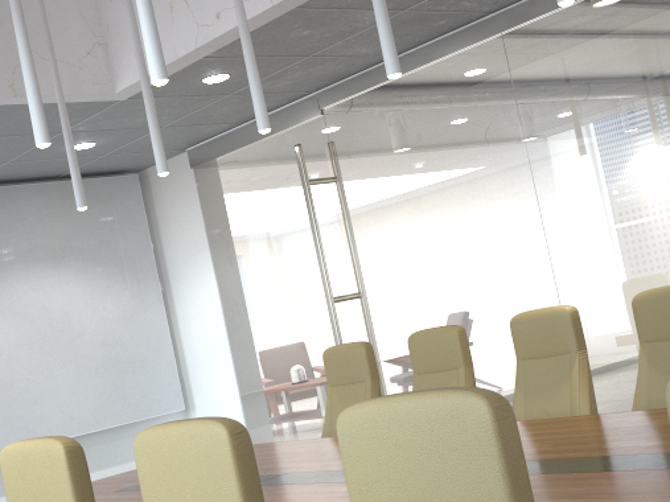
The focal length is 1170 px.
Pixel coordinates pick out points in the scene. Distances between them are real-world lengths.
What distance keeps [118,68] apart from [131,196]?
3.67 meters

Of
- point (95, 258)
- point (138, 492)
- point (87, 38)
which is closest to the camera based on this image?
point (138, 492)

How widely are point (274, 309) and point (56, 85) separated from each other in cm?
371

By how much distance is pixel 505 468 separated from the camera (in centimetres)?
211

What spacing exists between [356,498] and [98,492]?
14.3 ft

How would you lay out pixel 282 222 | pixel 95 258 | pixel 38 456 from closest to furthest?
pixel 38 456
pixel 282 222
pixel 95 258

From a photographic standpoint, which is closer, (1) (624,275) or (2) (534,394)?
(2) (534,394)

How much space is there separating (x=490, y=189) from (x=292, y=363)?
2.89 m

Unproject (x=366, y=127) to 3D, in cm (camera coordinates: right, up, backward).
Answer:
(26, 101, -968)

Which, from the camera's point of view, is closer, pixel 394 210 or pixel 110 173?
pixel 394 210

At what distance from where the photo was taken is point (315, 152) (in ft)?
33.4

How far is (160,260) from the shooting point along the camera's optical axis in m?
12.2

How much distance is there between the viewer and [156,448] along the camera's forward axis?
9.61 feet

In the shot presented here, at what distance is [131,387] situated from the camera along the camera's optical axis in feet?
37.8

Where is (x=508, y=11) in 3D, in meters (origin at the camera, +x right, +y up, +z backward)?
(1.23, 1.71, -8.47)

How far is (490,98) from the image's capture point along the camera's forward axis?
8.71 meters

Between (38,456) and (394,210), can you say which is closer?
(38,456)

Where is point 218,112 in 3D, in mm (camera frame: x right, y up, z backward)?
(-998, 1182, -10037)

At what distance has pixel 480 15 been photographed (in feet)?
28.0

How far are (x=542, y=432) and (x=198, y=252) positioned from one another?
685cm

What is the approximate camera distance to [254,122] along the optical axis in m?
10.7

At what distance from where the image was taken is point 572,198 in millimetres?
8273

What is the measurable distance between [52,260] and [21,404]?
1.43 m
